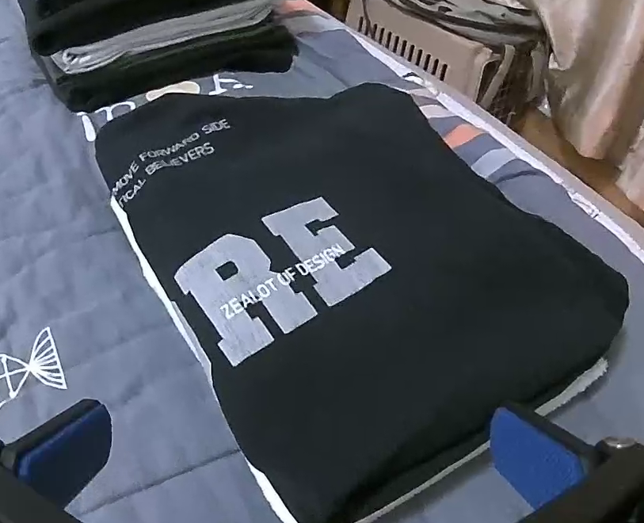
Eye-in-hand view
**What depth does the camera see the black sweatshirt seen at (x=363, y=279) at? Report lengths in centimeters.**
The depth is 34.6 cm.

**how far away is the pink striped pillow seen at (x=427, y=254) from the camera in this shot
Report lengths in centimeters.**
I don't see the pink striped pillow anywhere in the frame.

